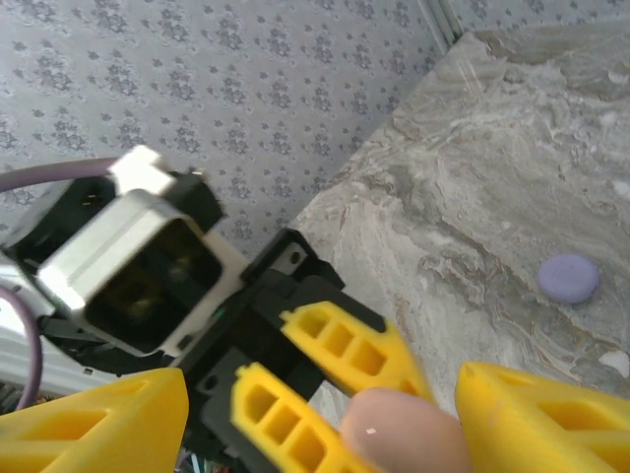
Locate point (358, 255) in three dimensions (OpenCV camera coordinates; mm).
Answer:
(61, 29, 565)

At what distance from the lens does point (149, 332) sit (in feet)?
0.43

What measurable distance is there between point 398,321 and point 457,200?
7.18 inches

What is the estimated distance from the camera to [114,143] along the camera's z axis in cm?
60.5

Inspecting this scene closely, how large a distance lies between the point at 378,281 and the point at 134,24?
0.51 metres

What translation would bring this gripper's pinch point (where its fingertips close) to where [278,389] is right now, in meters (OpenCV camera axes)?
(-0.014, 0.018, 0.040)

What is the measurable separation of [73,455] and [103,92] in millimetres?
641

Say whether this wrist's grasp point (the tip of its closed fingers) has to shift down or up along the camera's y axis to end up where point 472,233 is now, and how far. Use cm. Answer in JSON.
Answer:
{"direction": "up", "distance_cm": 3.9}

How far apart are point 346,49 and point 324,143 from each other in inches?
6.94

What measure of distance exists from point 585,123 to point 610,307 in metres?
0.24

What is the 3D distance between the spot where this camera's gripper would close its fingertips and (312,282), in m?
0.07

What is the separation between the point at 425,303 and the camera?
0.45 m

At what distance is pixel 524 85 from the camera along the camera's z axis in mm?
560

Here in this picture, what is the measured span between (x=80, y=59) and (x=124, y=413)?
636 millimetres

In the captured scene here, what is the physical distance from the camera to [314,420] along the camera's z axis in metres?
0.12

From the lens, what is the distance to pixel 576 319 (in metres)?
0.34

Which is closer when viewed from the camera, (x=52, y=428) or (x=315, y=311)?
(x=52, y=428)

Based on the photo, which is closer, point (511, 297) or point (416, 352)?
point (511, 297)

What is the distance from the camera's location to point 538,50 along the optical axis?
58.2 centimetres

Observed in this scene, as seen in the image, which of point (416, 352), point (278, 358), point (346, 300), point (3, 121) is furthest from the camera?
point (3, 121)

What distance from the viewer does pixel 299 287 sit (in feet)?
0.52

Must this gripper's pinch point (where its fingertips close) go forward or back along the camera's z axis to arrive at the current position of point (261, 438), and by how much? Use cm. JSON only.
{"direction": "forward", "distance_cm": 3.2}

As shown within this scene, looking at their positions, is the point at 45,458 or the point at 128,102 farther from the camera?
the point at 128,102

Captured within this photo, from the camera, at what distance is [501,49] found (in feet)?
2.10

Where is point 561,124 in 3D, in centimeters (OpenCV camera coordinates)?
(30.6, -13.9, 47.7)

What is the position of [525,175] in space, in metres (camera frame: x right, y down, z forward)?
(0.254, -0.073, 0.466)

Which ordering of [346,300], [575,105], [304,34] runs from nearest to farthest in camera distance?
[346,300] → [575,105] → [304,34]
